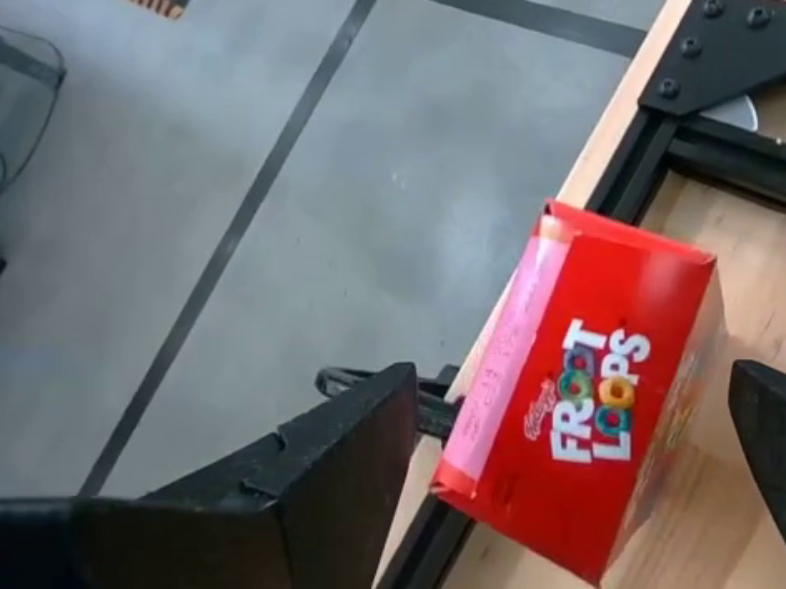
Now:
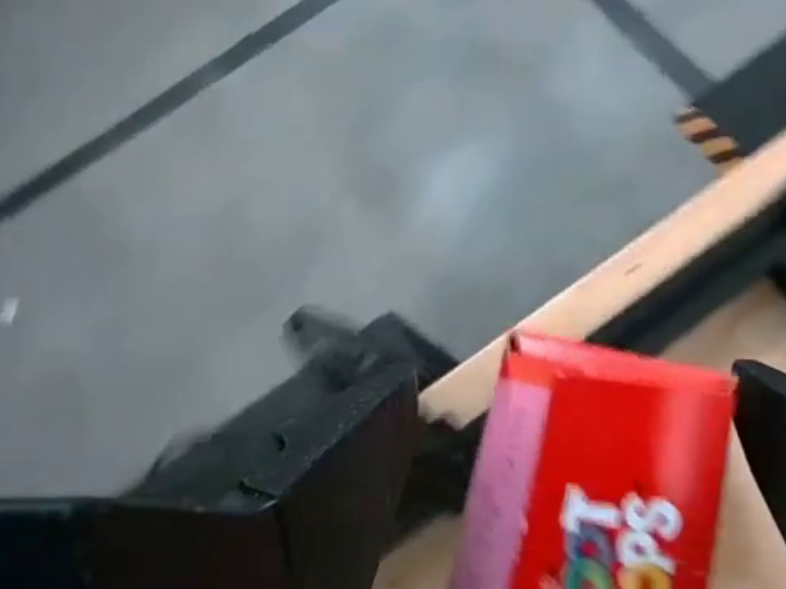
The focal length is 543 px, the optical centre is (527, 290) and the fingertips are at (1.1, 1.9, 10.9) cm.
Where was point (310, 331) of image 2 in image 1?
[330, 384]
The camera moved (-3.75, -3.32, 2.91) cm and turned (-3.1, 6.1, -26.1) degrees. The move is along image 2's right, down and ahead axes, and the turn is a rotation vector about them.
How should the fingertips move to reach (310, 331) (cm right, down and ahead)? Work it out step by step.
In image 1: (330, 384)
Lens distortion: small
Without the rotation = (330, 384) rotated by (3.1, -6.1, 26.1) degrees = (248, 245)
Shift in y = 245 − 331 = -86 px
Pixels from centre = 245 − 290 = -45 px
Depth = (focal length × move down − pixels from centre × move ahead) / shift = (543 × (-3.32) − (-45) × 2.91) / (-86) = (-1802.76 − (-130.95)) / (-86) = -1671.81 / (-86) = 19.4 cm
Right of the camera = (x − centre x) × depth / focal length = (310 − 527) × 19.4 / 543 = -7.8 cm
Down from the camera = (y − centre y) × depth / focal length = (331 − 290) × 19.4 / 543 = 1.5 cm
Offset = (right, down, depth) − fingertips = (-7.8, 1.5, 19.4) − (1.1, 1.9, 10.9) = (-8.9, -0.4, 8.5) cm
If I closed now, would that point be between the fingertips? no
